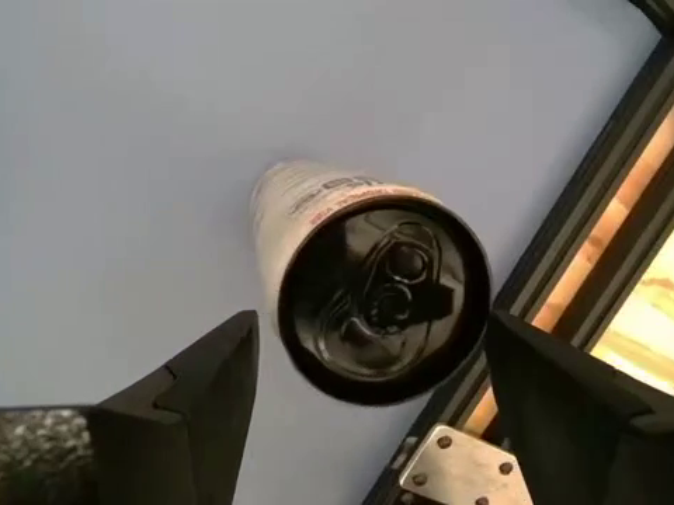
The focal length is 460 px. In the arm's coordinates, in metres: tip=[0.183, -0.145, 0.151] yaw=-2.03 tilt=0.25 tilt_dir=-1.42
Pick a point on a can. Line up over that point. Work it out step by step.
Can: pixel (375, 265)
Going straight down, the gripper lands at: (306, 237)
Error right in the image ≈ -0.003 m
Error up in the image ≈ 0.017 m (measured parallel to the ground, though from here the point appears below the landing spot)
Image right, in the arm's axes = (cos(yaw), sin(yaw)) = (cos(-2.03), sin(-2.03)) = (-0.443, -0.896)
Image up, in the arm's axes = (-sin(yaw), cos(yaw)) = (0.896, -0.443)
Move = error right × image right + error up × image up = -0.003 × (-0.443, -0.896) + 0.017 × (0.896, -0.443) = (0.017, -0.005) m
Target = tip + move = (0.183, -0.145) + (0.017, -0.005) = (0.200, -0.150) m
Distance to move = √(0.017² + (-0.005)²) = 0.018 m
Lined up to begin with (within 0.02 m)? 0.018 < 0.02, so yes
